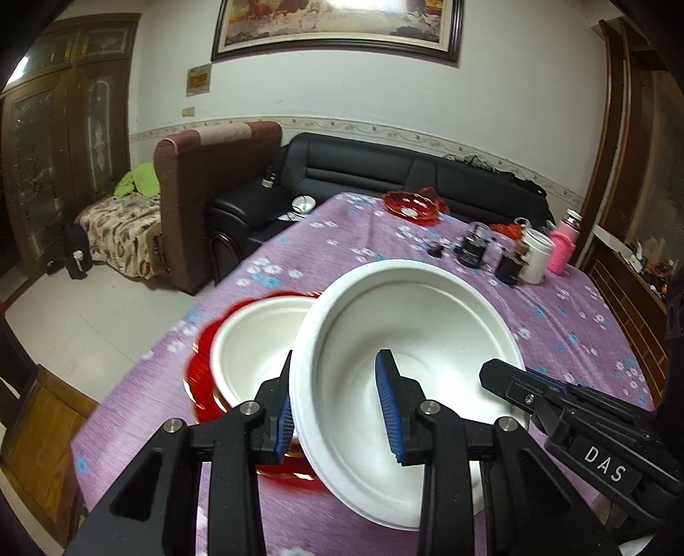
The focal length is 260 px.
Looking through the camera, point (362, 376) is about 139 millimetres away.
Straight-line distance, point (254, 368) to point (355, 382): 131 millimetres.
Point (452, 341) is at a depth of 155 millimetres.
Of point (283, 65) and point (355, 382), the one sitting further away is point (283, 65).
The estimated distance from point (258, 232) to point (283, 65) is 1347 millimetres.
Relative to the camera, point (254, 368) sits at a depth of 229 millimetres.
